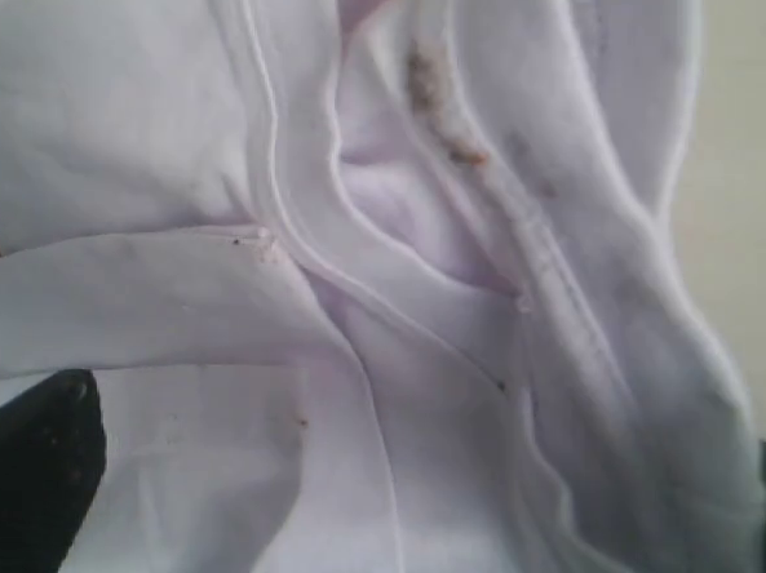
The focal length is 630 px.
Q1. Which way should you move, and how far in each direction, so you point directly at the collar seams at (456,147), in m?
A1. 0.02 metres to the right / 0.05 metres up

